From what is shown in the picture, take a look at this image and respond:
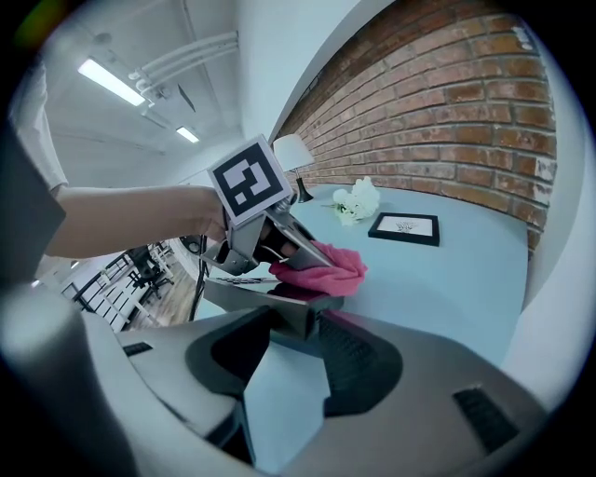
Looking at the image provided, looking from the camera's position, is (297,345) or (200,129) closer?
(297,345)

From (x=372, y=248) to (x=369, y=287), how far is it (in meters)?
0.102

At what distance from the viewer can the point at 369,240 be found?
29.6 centimetres

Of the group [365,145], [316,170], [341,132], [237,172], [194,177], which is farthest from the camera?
[194,177]

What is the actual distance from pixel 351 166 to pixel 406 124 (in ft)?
1.275

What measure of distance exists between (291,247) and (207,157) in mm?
5213

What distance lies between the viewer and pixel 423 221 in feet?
0.871

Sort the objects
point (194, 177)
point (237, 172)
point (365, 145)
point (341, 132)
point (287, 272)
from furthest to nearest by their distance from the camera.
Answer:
point (194, 177) > point (341, 132) > point (365, 145) > point (287, 272) > point (237, 172)

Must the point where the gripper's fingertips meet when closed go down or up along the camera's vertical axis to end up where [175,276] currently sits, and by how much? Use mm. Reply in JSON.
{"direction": "down", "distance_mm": 855}

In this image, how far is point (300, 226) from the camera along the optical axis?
0.661 feet

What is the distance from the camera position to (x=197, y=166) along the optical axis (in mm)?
3671

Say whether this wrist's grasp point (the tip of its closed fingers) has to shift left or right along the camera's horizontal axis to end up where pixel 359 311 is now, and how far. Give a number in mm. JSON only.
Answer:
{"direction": "right", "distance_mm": 94}

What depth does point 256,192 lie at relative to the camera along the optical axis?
11.5 cm

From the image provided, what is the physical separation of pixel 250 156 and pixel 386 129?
614 mm

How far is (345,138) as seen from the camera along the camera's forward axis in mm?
641

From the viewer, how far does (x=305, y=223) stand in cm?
50.5

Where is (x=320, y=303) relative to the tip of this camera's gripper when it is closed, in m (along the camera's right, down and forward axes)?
(0.028, 0.006, 0.009)

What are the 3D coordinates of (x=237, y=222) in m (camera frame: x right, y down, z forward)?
(-0.053, -0.013, 0.120)

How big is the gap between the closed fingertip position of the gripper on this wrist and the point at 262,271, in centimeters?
23.6

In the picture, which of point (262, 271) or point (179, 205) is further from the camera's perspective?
point (262, 271)

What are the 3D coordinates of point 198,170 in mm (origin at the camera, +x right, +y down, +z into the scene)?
(-3172, -2141, 3728)

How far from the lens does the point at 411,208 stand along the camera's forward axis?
34.7cm

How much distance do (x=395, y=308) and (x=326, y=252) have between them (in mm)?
123

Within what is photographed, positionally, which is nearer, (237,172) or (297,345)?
(237,172)

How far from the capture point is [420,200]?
1.197 ft

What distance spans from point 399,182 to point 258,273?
63.0 cm

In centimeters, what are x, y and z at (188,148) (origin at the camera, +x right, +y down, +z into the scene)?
(-342.7, -277.2, 332.9)
